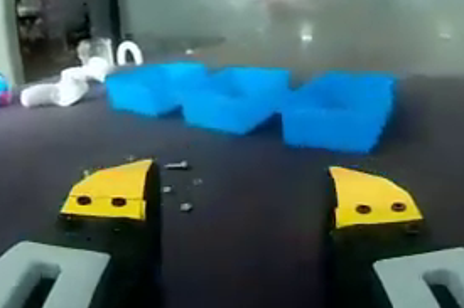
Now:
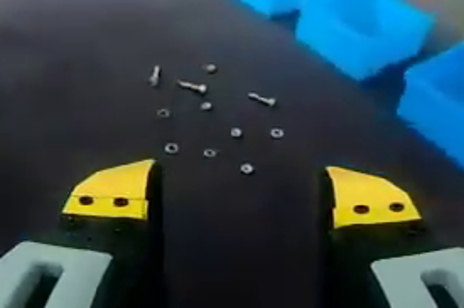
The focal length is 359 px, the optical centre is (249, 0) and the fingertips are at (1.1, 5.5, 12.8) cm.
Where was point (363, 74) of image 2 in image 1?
[247, 128]
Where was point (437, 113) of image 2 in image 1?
[313, 125]
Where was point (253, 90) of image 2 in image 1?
[167, 163]
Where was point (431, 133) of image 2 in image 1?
[316, 142]
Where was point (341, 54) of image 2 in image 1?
[225, 121]
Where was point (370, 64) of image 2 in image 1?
[250, 120]
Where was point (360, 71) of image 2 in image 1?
[243, 127]
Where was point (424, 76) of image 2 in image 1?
[294, 107]
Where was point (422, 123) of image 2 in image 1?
[307, 139]
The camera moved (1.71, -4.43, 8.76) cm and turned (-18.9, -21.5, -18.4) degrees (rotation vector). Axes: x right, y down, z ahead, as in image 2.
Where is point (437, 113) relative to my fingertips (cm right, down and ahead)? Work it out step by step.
In image 1: (313, 125)
Lens distortion: too large to triangulate
Estimated depth ≈ 27.8 cm
Right of the camera ≈ 16.9 cm
Down from the camera ≈ 10.1 cm
From the fingertips = (right, down, depth) − fingertips = (16.9, 10.1, 27.8) − (1.1, 5.5, 12.8) = (15.8, 4.6, 15.0) cm
Is that point where the fingertips would close? no
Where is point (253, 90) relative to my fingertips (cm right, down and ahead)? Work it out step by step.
In image 1: (167, 163)
Lens distortion: too large to triangulate
Estimated depth ≈ 32.9 cm
Right of the camera ≈ 0.3 cm
Down from the camera ≈ 8.5 cm
From the fingertips = (right, down, depth) − fingertips = (0.3, 8.5, 32.9) − (1.1, 5.5, 12.8) = (-0.8, 3.0, 20.1) cm
Is that point where the fingertips would close? no
